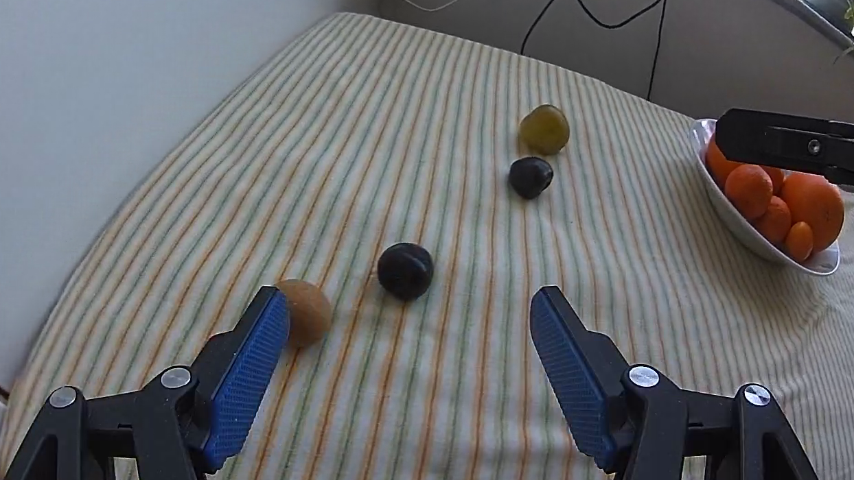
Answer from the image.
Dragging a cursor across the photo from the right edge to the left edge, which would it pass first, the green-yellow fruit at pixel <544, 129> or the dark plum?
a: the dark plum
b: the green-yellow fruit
b
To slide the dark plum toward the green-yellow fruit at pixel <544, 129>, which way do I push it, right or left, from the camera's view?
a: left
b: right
b
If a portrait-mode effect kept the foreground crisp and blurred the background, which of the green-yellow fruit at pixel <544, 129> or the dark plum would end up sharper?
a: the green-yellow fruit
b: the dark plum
b
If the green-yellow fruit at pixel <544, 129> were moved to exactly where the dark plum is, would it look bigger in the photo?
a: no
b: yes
b
